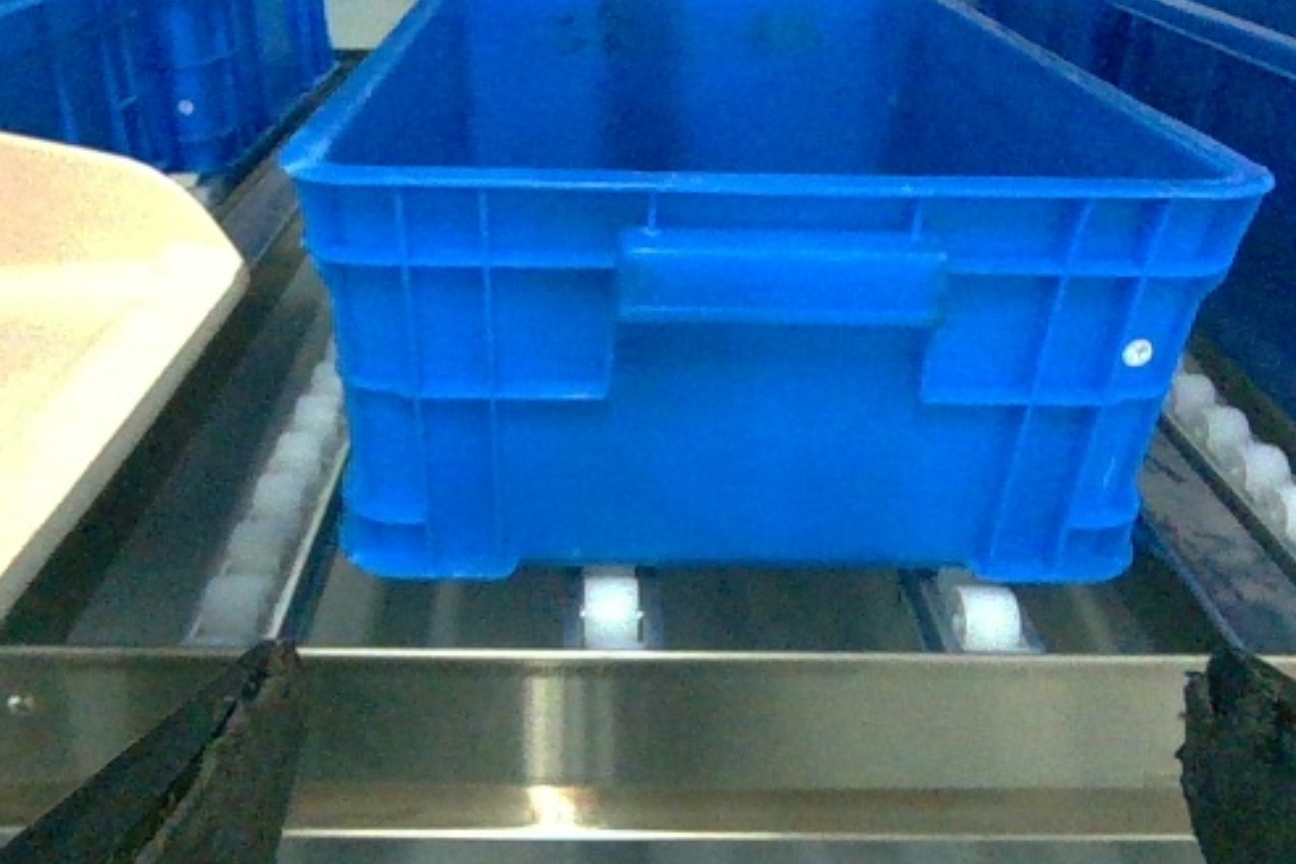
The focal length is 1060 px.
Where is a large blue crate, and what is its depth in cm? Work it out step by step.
Pixel: (770, 277)
Edge pixels: (324, 274), (1214, 282)
Size in the image = √((1214 - 324)² + (282 - 274)²) = 890 px
Actual size ≈ 30.2 cm
Depth = focal length · actual size / size in the image = 1060 · 30.2 / 890 = 36.0 cm
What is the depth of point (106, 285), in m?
0.290
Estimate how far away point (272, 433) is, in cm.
54.9
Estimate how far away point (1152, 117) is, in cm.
41.6
